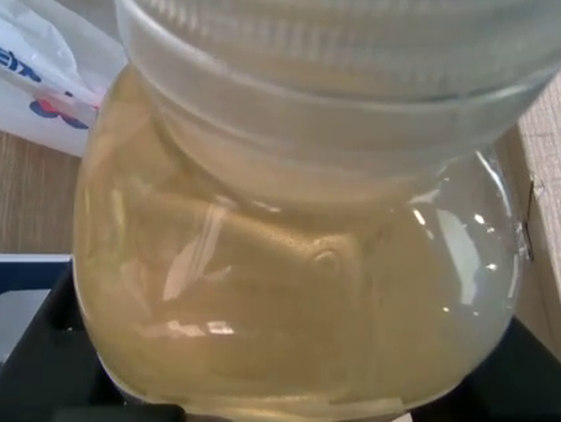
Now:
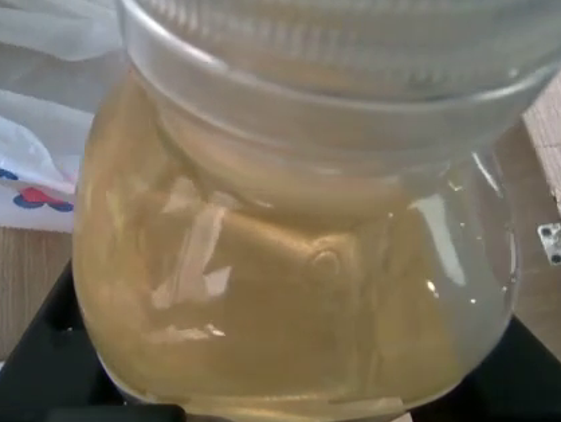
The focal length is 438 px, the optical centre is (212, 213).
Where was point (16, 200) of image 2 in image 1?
[32, 106]
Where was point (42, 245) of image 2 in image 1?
[42, 163]
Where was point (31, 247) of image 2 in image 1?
[31, 164]
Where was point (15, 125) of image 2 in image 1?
[47, 25]
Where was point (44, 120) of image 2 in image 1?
[71, 31]
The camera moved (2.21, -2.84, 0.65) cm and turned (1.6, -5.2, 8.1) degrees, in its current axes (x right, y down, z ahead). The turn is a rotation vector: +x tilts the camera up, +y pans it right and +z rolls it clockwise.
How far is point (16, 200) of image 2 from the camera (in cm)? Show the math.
Same point in image 1: (32, 106)
Lens distortion: small
Corrected for the turn = (32, 106) rotated by (-1.6, 5.2, -8.1) degrees = (66, 145)
Parallax in y = 145 − 200 = -55 px
Pixels from centre = 145 − 213 = -68 px
Depth = (focal length × move down − pixels from centre × move ahead) / parallax = (438 × (-2.84) − (-68) × 0.65) / (-55) = (-1243.92 − (-44.2)) / (-55) = -1199.72 / (-55) = 21.8 cm
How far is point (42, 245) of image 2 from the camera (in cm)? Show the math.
Same point in image 1: (42, 163)
Lens distortion: small
Corrected for the turn = (42, 163) rotated by (-1.6, 5.2, -8.1) degrees = (82, 198)
Parallax in y = 198 − 245 = -47 px
Pixels from centre = 198 − 213 = -15 px
Depth = (focal length × move down − pixels from centre × move ahead) / parallax = (438 × (-2.84) − (-15) × 0.65) / (-47) = (-1243.92 − (-9.75)) / (-47) = -1234.17 / (-47) = 26.3 cm
